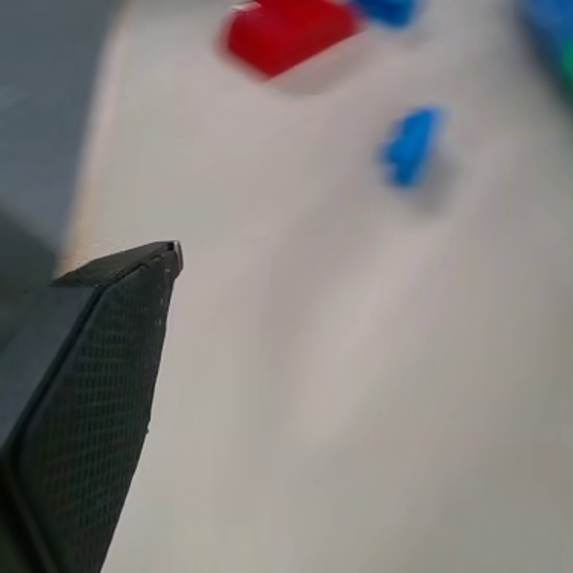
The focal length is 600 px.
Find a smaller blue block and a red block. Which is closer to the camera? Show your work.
Smaller blue block: at (411, 143), depth ≈ 21.9 cm
Red block: at (286, 28), depth ≈ 25.9 cm
Depths: 21.9 < 25.9
Closer: smaller blue block
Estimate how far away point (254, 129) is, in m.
0.239
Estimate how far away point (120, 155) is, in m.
0.222
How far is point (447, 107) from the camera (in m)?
0.260
